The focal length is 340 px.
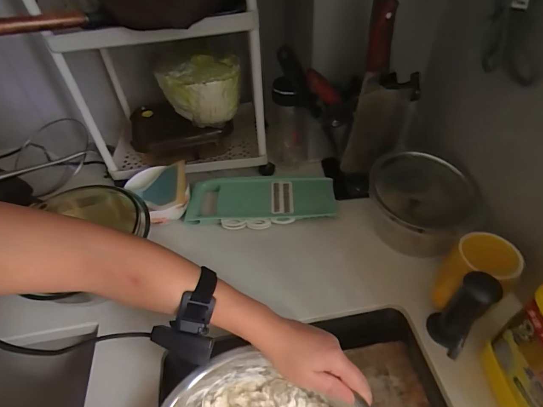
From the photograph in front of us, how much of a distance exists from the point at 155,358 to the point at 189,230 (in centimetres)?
21.9

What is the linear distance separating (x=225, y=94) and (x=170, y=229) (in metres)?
0.253

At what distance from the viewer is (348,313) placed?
49.4 centimetres

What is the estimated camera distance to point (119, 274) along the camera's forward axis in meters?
0.335

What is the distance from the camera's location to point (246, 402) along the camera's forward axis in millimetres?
404

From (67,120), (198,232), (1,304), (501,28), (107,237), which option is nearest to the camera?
(107,237)

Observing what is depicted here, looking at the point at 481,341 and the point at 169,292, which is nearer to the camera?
the point at 169,292

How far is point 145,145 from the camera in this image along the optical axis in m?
0.623

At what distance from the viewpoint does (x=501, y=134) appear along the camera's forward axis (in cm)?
49.1

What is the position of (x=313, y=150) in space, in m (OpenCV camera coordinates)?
(0.084, -0.107, 0.686)

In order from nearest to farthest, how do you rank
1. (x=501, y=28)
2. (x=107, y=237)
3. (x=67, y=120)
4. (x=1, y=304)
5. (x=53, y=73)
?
(x=107, y=237) < (x=501, y=28) < (x=1, y=304) < (x=53, y=73) < (x=67, y=120)

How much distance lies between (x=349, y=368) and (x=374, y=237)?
0.247 meters

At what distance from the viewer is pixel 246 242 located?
0.597 meters

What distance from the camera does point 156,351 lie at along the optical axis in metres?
0.457

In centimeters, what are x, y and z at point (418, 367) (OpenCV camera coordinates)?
(20.5, 22.9, 48.0)

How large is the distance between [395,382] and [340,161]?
1.179 ft

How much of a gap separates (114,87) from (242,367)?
584mm

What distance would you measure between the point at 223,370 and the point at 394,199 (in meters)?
0.370

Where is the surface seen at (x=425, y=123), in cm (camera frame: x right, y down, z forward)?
(27.3, -14.2, 61.1)

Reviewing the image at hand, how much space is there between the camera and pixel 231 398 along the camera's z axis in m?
0.414

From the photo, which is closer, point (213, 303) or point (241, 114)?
point (213, 303)

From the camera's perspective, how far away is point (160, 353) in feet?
1.493
